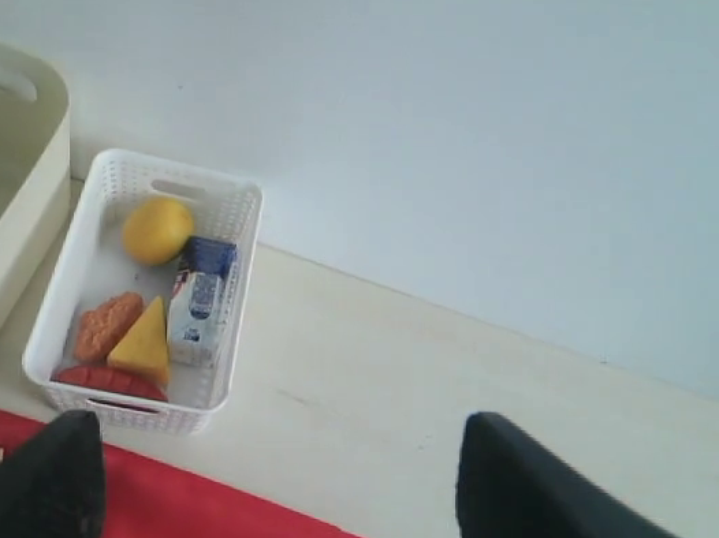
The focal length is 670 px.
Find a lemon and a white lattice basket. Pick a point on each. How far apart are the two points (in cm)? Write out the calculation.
Lemon: pixel (159, 227), depth ≈ 58.0 cm
White lattice basket: pixel (95, 271), depth ≈ 60.3 cm
Difference in the image plane ≈ 7.2 cm
Depth difference = 60.3 - 58.0 = 2.3 cm
Straight-line distance = √(difference in the image plane² + depth difference²) = √(7.2² + 2.3²) = 7.6 cm
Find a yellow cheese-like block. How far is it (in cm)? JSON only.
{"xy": [140, 352], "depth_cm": 54.4}
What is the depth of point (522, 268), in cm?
57.6
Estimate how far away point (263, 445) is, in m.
0.560
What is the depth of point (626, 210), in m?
0.485
